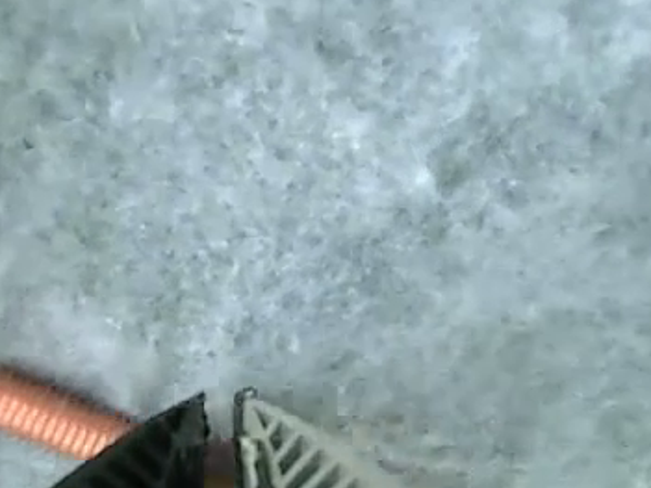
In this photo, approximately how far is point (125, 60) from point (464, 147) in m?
0.044

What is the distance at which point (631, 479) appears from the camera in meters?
0.140

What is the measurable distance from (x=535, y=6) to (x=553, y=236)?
31 mm

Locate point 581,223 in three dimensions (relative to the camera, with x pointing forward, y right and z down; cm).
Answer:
(11.7, 3.4, -0.3)

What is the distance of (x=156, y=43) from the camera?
0.099 meters

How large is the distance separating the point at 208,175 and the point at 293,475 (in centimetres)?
4.0

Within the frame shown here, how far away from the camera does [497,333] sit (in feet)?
0.407

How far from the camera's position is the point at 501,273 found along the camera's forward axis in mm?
119

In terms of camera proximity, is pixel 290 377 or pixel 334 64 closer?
pixel 334 64

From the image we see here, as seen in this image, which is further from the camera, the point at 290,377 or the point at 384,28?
the point at 290,377

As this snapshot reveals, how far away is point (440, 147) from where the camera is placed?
0.109 m

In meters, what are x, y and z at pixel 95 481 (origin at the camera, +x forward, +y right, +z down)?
(0.101, -0.029, 0.029)

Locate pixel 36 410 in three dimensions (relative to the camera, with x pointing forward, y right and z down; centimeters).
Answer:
(11.5, -4.1, 2.4)

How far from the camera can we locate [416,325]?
0.122 meters

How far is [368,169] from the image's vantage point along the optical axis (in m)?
0.110

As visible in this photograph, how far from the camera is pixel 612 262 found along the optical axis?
120mm

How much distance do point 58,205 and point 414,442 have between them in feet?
0.216

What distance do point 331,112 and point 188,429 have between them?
4.8 centimetres

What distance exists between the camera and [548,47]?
10.5 centimetres

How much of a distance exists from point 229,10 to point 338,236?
0.033 m
